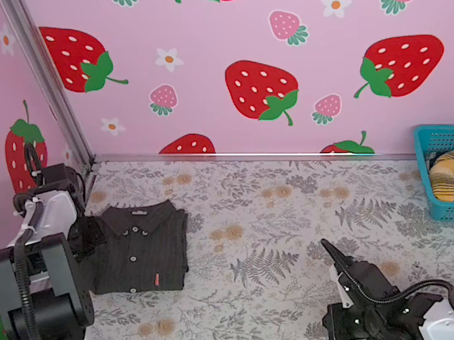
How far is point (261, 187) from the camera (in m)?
1.177
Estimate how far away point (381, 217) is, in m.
1.111
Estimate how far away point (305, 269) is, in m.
1.019
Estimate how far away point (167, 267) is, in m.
0.987
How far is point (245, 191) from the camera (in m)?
1.162
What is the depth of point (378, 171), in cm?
121.1
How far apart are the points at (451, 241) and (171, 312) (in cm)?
64.5
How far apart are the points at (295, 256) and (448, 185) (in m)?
0.380
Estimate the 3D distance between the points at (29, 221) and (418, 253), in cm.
78.1
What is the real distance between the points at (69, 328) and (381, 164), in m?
0.873
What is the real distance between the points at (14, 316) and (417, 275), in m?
0.770
